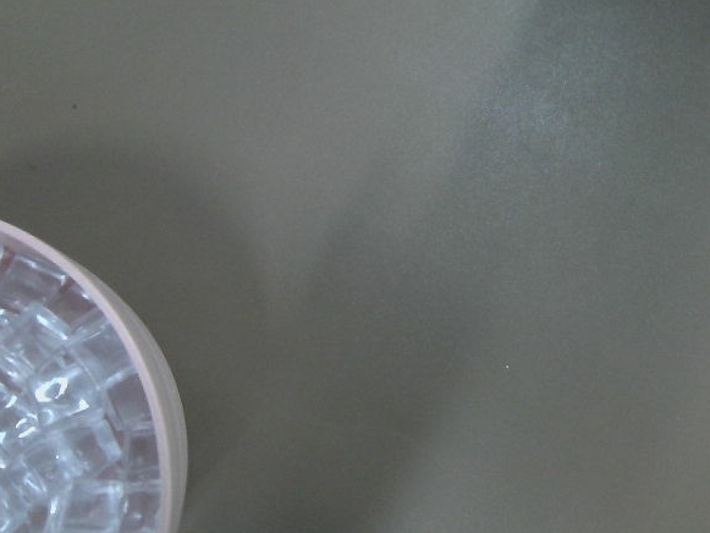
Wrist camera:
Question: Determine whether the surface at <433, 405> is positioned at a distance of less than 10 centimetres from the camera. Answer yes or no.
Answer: No.

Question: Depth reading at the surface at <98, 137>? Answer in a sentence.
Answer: Relative to the camera, the surface at <98, 137> sits at a depth of 30.2 centimetres.

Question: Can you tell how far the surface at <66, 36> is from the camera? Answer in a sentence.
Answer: The camera sees the surface at <66, 36> at a depth of 30.9 centimetres.

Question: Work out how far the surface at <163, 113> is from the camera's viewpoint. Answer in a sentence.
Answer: In camera coordinates, the surface at <163, 113> has a depth of 30.1 centimetres.

